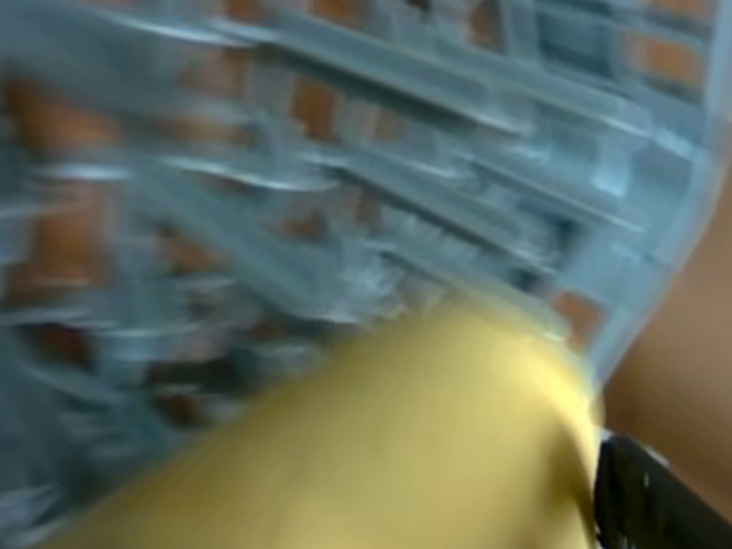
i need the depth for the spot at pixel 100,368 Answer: About 18.3 cm
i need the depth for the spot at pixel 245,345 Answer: About 21.6 cm
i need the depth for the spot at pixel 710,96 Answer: About 21.8 cm
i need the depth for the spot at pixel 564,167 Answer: About 29.8 cm
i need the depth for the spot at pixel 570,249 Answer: About 28.4 cm
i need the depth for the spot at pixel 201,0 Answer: About 15.3 cm
